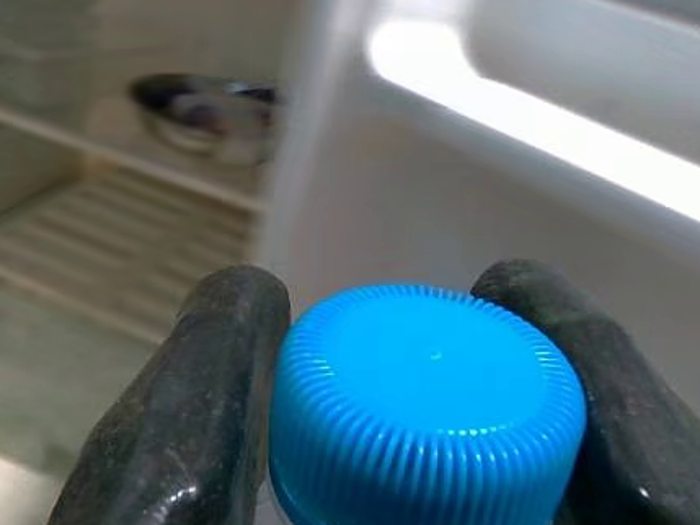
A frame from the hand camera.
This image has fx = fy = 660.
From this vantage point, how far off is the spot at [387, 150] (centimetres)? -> 22 cm
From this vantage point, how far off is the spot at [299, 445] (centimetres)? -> 7 cm
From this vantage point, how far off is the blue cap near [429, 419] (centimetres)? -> 6 cm
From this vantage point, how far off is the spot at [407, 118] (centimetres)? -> 20 cm
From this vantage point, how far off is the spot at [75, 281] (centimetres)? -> 62 cm
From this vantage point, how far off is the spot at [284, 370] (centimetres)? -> 7 cm
